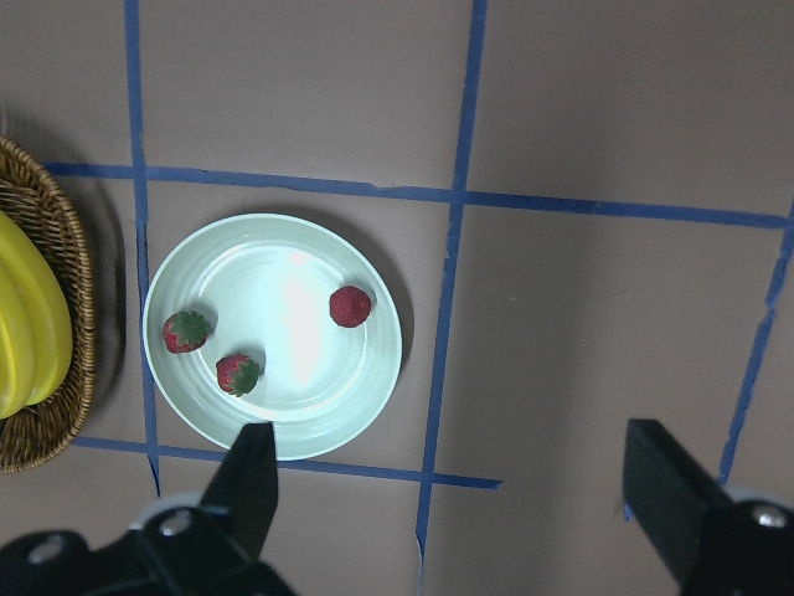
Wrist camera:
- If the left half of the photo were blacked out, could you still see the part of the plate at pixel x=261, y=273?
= no
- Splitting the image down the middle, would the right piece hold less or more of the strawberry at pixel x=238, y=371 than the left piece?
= less
